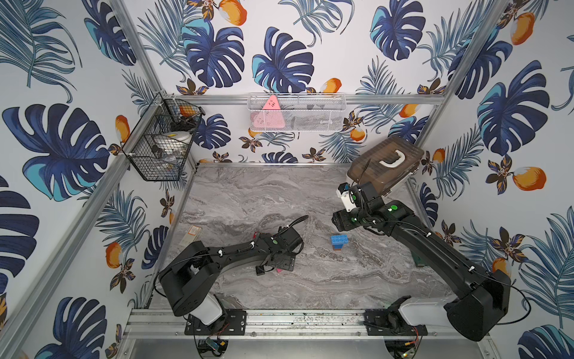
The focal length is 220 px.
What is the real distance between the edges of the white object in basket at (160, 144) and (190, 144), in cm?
11.0
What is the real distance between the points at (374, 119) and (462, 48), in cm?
38.2
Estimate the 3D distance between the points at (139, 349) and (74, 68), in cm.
85.0
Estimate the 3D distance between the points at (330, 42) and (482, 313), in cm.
86.9
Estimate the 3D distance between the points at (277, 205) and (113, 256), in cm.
63.9
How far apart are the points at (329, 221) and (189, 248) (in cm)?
67.7
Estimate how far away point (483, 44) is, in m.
0.779
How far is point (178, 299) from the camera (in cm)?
43.7
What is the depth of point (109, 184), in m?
0.636
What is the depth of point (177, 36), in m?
0.784
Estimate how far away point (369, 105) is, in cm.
99.9
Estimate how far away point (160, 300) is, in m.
0.814
